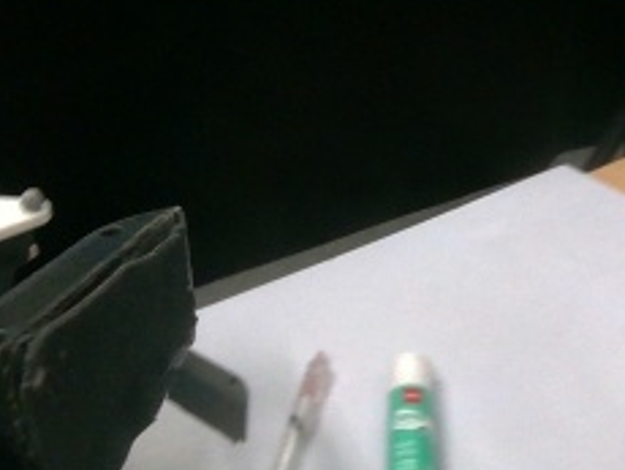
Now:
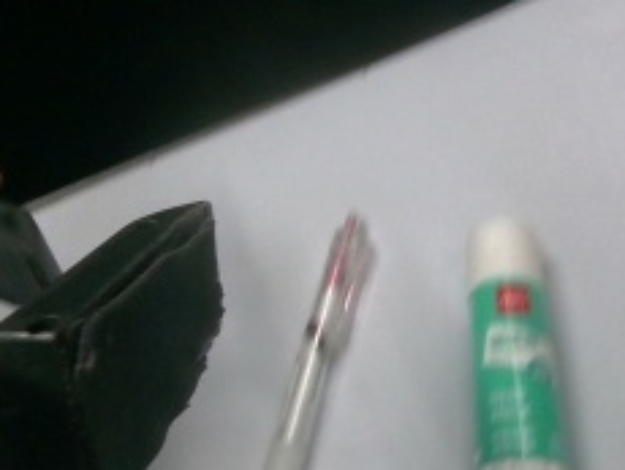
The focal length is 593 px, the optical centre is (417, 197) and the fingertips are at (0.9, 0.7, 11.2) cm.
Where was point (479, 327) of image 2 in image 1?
[393, 411]
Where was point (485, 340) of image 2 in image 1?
[395, 416]
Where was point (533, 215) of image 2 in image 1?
[434, 354]
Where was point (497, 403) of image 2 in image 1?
[399, 447]
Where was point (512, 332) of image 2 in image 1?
[411, 413]
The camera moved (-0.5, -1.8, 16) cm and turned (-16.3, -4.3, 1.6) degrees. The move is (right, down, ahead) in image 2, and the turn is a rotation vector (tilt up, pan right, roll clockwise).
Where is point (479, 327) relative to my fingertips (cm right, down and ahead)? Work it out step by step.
Match in image 1: (393, 411)
Lens distortion: small
With the camera's turn undone = (393, 411) rotated by (16.3, 4.3, -1.6) degrees = (441, 234)
Parallax in y = 234 - 327 = -93 px
Pixels from centre = 234 - 197 = 37 px
Depth = (focal length * move down - pixels from centre * move ahead) / parallax = (593 * (-1.8) - 37 * 16) / (-93) = (-1067.4 - 592) / (-93) = -1659.4 / (-93) = 17.8 cm
Right of the camera = (x - centre x) * depth / focal length = (479 - 417) * 17.8 / 593 = 1.9 cm
Down from the camera = (y - centre y) * depth / focal length = (327 - 197) * 17.8 / 593 = 3.9 cm
From the fingertips = (right, down, depth) - fingertips = (1.9, 3.9, 17.8) - (0.9, 0.7, 11.2) = (1.0, 3.2, 6.6) cm
Would the fingertips close on that exact spot? no
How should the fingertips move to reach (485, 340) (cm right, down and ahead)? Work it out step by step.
Match in image 1: (395, 416)
Lens distortion: small
With the camera's turn undone = (395, 416) rotated by (16.3, 4.3, -1.6) degrees = (443, 238)
Parallax in y = 238 - 340 = -102 px
Pixels from centre = 238 - 197 = 41 px
Depth = (focal length * move down - pixels from centre * move ahead) / parallax = (593 * (-1.8) - 41 * 16) / (-102) = (-1067.4 - 656) / (-102) = -1723.4 / (-102) = 16.9 cm
Right of the camera = (x - centre x) * depth / focal length = (485 - 417) * 16.9 / 593 = 1.9 cm
Down from the camera = (y - centre y) * depth / focal length = (340 - 197) * 16.9 / 593 = 4.1 cm
From the fingertips = (right, down, depth) - fingertips = (1.9, 4.1, 16.9) - (0.9, 0.7, 11.2) = (1.0, 3.4, 5.7) cm
Would the fingertips close on that exact spot? no
